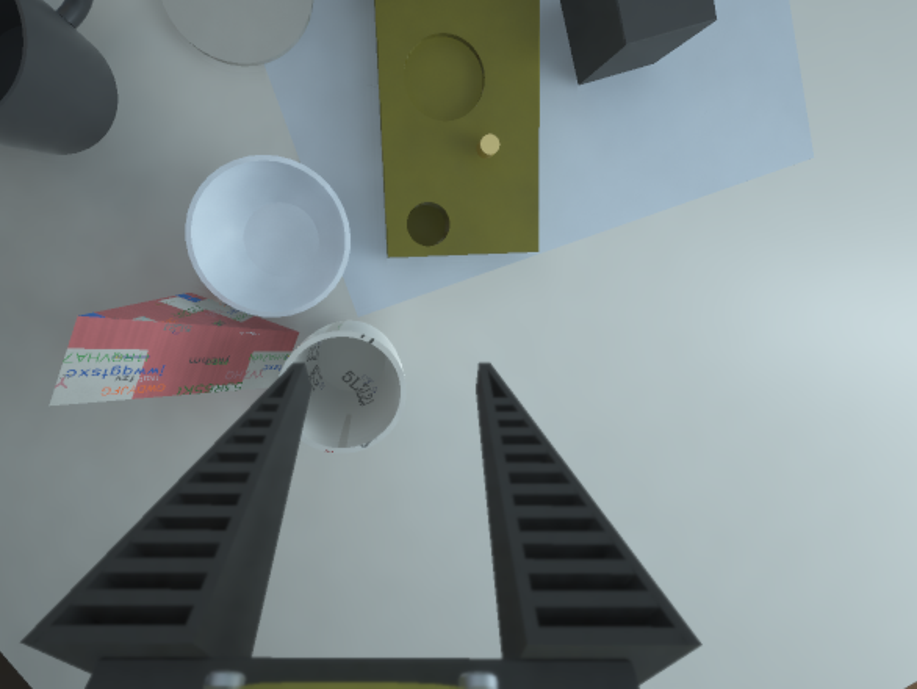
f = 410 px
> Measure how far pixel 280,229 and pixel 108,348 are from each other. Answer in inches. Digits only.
5
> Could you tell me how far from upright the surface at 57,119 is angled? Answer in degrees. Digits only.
5
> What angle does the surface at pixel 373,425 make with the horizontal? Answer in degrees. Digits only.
88
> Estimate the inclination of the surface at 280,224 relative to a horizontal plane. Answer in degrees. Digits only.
0
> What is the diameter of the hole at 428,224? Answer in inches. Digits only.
1
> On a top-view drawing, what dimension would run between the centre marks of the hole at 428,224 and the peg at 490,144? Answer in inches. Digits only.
2
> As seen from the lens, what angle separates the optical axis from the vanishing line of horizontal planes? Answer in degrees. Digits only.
73
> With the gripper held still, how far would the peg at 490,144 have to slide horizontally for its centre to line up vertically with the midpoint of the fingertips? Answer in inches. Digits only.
5
